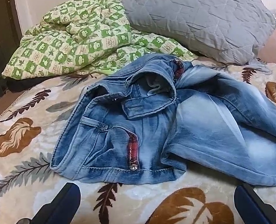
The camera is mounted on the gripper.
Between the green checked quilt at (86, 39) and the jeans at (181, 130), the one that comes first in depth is the jeans.
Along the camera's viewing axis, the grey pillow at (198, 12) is 534 mm out.
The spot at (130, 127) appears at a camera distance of 305 mm.
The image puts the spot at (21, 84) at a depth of 553 mm.
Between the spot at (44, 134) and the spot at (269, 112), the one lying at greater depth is the spot at (44, 134).
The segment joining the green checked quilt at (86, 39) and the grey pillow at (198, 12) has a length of 384 mm.
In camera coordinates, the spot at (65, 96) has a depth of 474 mm.
